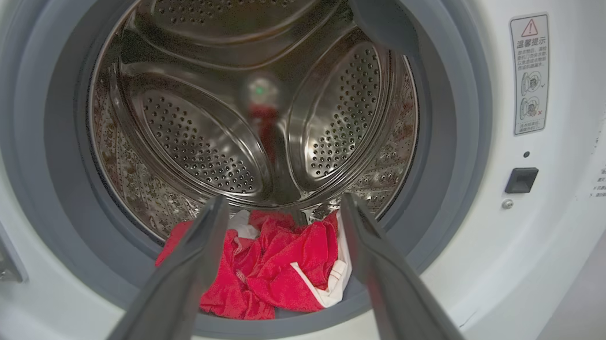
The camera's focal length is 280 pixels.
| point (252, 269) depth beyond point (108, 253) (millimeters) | 82 |
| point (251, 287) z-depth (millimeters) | 273 |
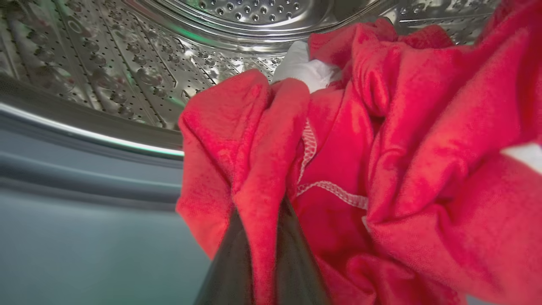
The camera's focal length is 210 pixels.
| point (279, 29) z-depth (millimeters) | 346 |
